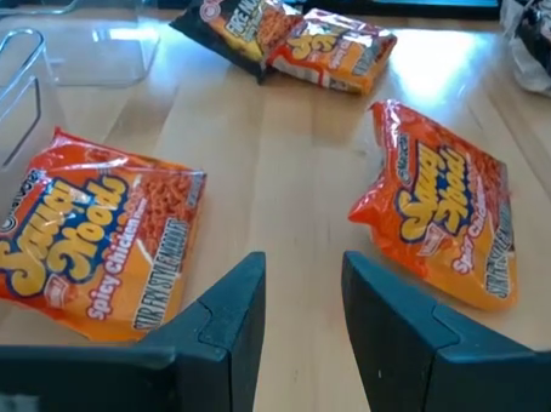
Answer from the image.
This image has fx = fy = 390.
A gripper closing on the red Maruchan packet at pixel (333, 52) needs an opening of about 11 centimeters.
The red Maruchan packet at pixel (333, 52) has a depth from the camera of 40 centimeters.
